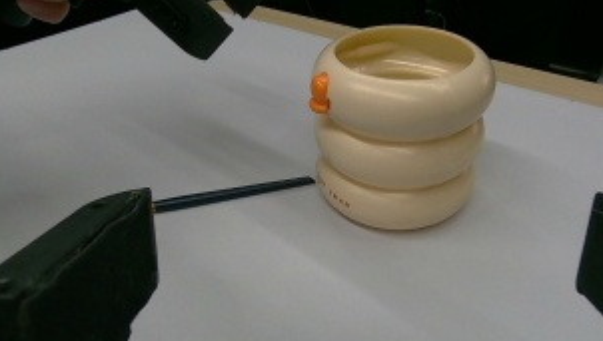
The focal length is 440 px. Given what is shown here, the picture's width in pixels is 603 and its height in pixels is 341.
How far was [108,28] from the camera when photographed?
1.973 ft

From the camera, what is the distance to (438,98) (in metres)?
0.21

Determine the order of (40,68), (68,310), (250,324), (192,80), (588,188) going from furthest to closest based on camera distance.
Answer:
1. (40,68)
2. (192,80)
3. (588,188)
4. (250,324)
5. (68,310)

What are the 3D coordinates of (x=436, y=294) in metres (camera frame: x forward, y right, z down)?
(0.225, 0.071, 0.065)

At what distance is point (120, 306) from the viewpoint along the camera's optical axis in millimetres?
77

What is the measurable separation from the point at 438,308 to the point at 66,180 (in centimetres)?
27.8

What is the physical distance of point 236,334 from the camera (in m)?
0.22

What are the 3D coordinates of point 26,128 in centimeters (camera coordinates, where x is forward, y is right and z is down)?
(40.0, -24.6, -3.8)

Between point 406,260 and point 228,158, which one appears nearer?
point 406,260

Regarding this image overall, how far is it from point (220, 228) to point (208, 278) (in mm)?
39

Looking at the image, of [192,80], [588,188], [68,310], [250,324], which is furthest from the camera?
[192,80]

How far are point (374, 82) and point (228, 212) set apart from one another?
13.5 cm

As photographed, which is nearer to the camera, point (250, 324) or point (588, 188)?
point (250, 324)

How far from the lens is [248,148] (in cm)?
34.7

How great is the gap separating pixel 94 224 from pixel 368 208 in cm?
19.1

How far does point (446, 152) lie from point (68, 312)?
0.20 metres

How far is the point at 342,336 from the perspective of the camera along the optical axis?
0.21 metres

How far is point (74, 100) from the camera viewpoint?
17.25 inches

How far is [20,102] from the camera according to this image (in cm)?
44.4

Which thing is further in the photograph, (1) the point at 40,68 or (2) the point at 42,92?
(1) the point at 40,68

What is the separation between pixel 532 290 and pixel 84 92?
43.4 cm

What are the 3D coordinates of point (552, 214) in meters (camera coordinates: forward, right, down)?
(0.264, 0.157, 0.028)

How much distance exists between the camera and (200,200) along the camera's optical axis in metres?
0.30
